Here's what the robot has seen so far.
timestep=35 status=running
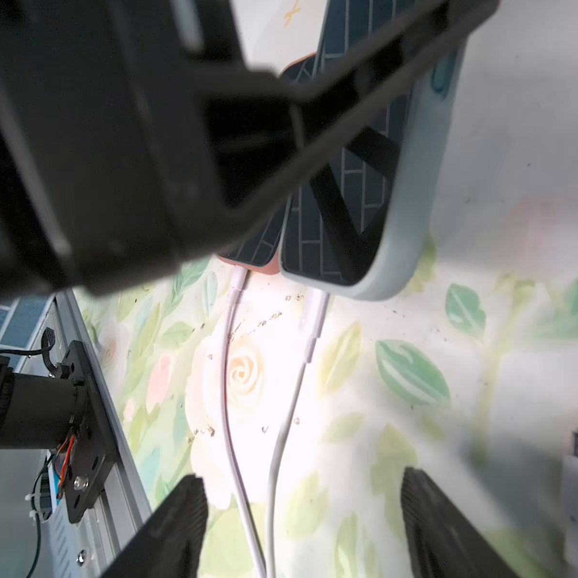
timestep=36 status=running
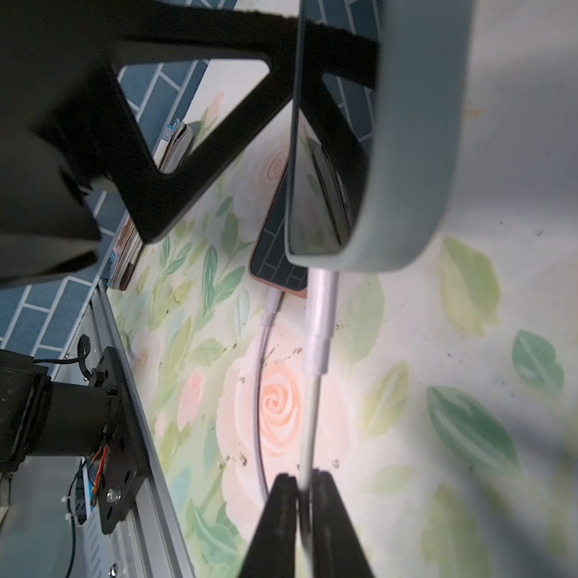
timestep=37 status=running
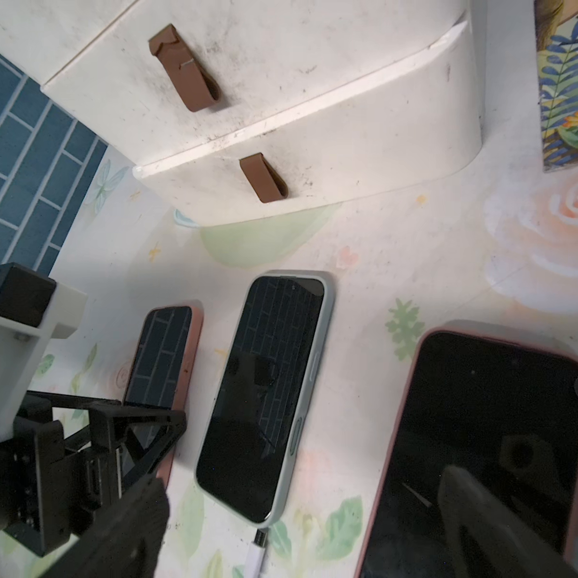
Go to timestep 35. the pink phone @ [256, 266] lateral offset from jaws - left by 0.025 m
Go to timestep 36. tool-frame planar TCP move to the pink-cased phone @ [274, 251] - left by 0.015 m, up by 0.017 m
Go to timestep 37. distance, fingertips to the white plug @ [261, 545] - 0.132 m
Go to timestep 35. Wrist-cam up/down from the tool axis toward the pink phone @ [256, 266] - up
